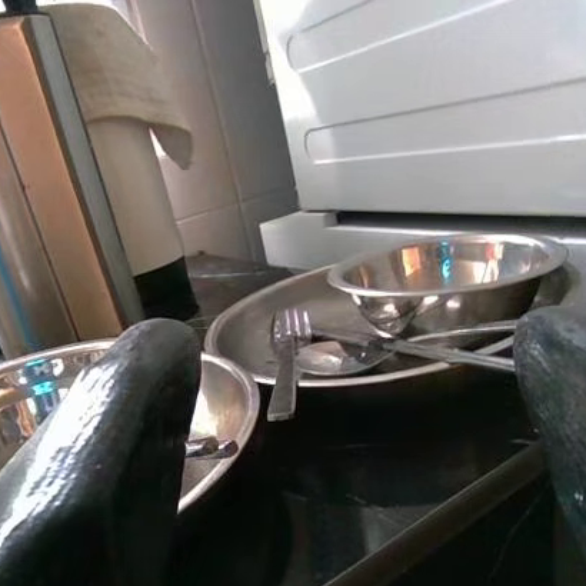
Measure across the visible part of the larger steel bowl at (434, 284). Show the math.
Physical size ~ 10.1 cm
Edge pixels: (353, 299), (564, 261)
Size in the image = sqrt((564 - 353)**2 + (299 - 261)**2) = 214 px
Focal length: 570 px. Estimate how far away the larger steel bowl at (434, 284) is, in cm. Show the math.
Depth = focal length * physical size / size in the image = 570 * 10.1 / 214 = 26.9 cm
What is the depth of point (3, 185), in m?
0.371
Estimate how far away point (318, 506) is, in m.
0.214
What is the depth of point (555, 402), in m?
0.083
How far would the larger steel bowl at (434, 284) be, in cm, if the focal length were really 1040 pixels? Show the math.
Depth = focal length * physical size / size in the image = 1040 * 10.1 / 214 = 49.1 cm
